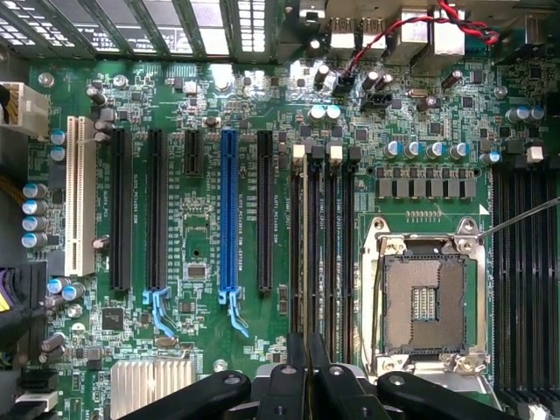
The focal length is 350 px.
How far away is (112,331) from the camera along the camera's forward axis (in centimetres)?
19.8

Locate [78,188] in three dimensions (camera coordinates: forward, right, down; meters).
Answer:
(0.185, -0.109, -0.014)

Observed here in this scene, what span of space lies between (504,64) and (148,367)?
282 mm

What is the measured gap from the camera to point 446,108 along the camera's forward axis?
212 millimetres

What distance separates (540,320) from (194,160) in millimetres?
230

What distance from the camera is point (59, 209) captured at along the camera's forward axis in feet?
0.646

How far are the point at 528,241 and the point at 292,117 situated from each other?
0.536ft

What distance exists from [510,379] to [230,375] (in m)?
0.200

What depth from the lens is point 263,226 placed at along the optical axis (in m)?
0.202

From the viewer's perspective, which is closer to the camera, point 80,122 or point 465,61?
point 80,122

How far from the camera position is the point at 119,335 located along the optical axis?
19.9cm

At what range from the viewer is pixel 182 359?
0.650 ft

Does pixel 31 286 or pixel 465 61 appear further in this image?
pixel 465 61

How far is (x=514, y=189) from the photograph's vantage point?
209 millimetres

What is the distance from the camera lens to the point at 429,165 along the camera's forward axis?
8.28 inches

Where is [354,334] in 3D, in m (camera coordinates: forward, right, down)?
(0.204, 0.045, 0.072)

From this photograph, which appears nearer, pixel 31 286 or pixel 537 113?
pixel 31 286

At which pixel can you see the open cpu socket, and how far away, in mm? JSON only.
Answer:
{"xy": [426, 302], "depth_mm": 207}
